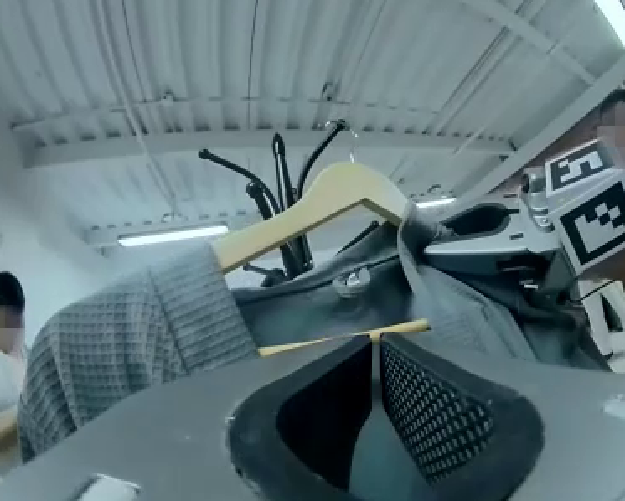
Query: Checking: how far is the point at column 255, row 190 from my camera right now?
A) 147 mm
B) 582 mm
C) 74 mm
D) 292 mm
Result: D
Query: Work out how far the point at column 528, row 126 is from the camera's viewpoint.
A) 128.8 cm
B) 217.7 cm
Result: B
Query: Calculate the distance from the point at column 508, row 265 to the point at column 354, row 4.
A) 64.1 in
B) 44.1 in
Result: A
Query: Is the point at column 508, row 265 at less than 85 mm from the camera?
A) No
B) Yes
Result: A
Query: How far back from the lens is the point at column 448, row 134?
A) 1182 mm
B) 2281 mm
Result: B
